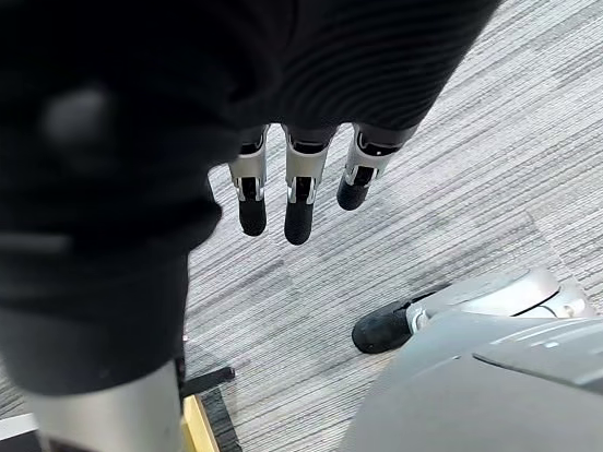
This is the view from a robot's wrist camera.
Depth reading at the grey striped floor near <461, 140> in mm? No need to be exact. Format: JSON
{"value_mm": 568}
Estimate, in the real 3D scene, the distance from the grey striped floor near <461, 140> to the point at <281, 361>. [mm] No need to be exact. Format: JSON
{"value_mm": 480}
camera to the point at <386, 322> longer than camera to the point at <103, 106>? Format: JSON
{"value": true}
how about the point at <425, 204>, is it farther than 1000 mm from the camera
Format: JSON
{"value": false}
If I'm looking through this camera, how far away is the point at <538, 232> in mm? No need to be exact. Format: JSON
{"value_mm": 513}
From where this photo was taken, how far away is the point at <281, 361> in mm? No need to be exact. Format: JSON
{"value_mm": 573}
